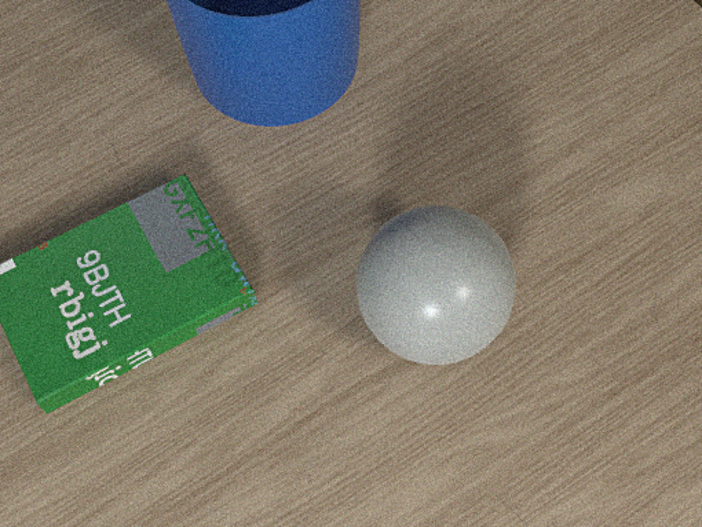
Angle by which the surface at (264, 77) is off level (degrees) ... 88
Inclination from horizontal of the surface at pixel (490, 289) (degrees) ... 48
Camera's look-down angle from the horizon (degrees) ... 63
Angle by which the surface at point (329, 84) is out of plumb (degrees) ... 3
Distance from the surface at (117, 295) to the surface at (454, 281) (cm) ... 13.1
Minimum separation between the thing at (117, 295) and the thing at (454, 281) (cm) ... 4.1
